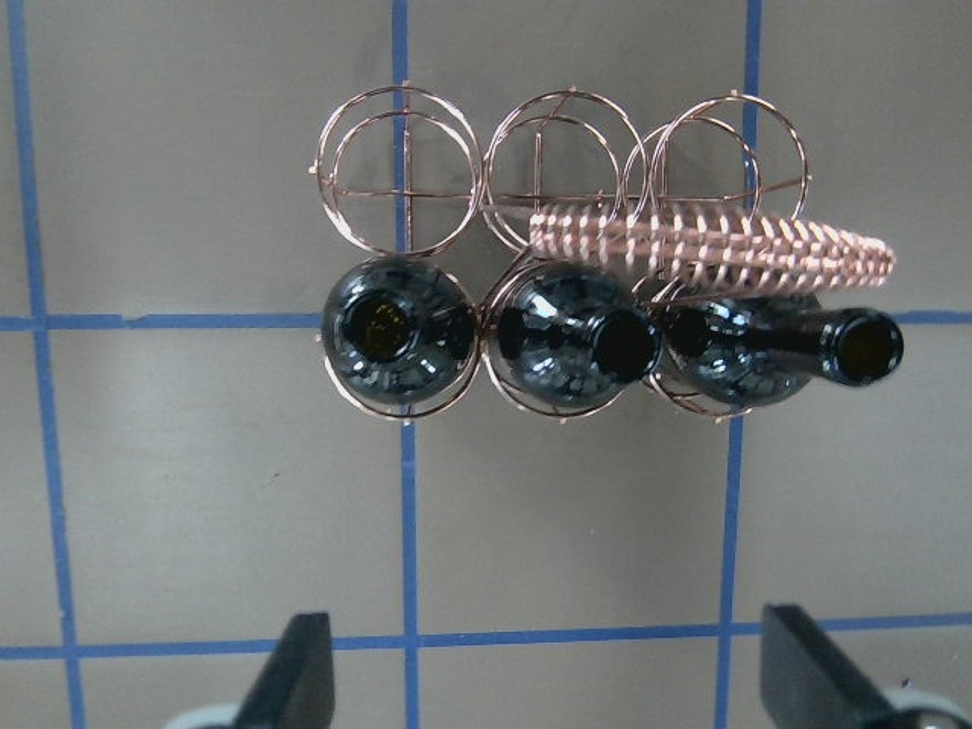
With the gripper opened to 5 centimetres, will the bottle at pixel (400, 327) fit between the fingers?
no

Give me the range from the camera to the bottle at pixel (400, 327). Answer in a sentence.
In this image, the depth of the bottle at pixel (400, 327) is roughly 23.4 centimetres.

